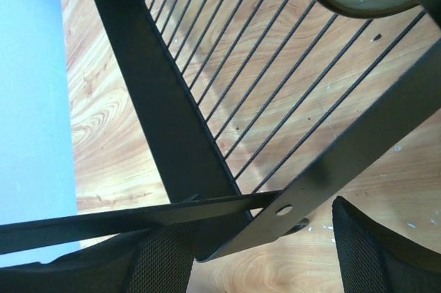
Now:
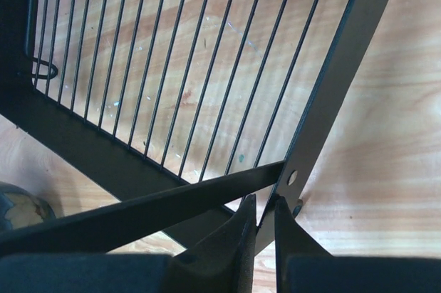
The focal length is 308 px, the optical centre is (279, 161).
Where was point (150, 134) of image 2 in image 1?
hidden
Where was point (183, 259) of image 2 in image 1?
on the gripper
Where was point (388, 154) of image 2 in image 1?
out of view
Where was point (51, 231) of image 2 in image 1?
on the gripper
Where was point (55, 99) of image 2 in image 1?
hidden
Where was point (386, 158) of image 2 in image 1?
out of view
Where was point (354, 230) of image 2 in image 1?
out of view
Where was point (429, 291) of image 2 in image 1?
on the gripper
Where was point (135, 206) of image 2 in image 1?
on the gripper
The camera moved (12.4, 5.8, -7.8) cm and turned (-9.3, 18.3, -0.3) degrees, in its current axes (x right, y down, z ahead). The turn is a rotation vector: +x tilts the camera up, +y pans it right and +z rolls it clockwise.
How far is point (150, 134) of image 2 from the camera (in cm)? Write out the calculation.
Match in image 1: hidden, so can't triangulate
Depth by eye ≈ 25.1 cm
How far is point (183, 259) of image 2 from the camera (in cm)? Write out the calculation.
Match in image 1: it moves with the camera, so can't triangulate
Depth by eye ≈ 7.4 cm
